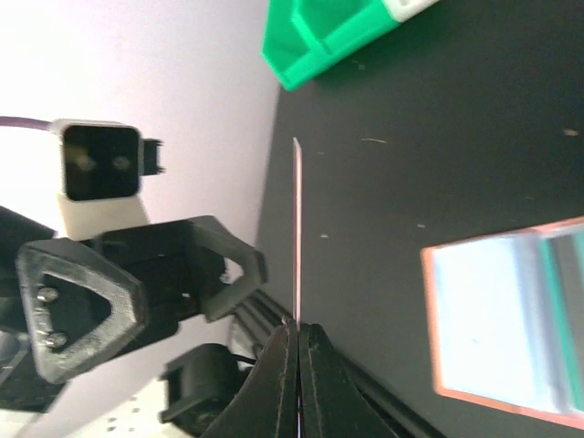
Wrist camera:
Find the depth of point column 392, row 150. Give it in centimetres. 33.9cm
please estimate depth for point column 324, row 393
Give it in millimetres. 61mm
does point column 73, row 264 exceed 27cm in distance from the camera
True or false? False
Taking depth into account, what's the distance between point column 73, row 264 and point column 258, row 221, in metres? 0.522m
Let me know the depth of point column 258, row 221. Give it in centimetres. 67.1cm
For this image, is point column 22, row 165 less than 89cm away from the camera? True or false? True
